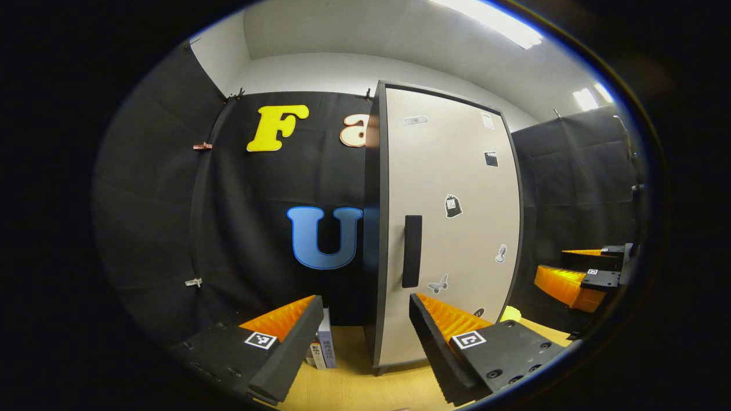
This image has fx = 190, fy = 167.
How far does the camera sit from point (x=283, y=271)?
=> Around 70.4 cm
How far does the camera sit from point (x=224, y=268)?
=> Around 61.4 cm
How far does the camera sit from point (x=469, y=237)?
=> Around 34.3 cm
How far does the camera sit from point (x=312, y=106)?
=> Around 84.0 cm
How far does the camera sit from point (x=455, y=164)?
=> Around 35.1 cm
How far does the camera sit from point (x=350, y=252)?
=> Around 77.8 cm
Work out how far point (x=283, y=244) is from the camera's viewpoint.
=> Around 72.0 cm
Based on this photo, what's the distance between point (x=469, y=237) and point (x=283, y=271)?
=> Around 72.1 cm
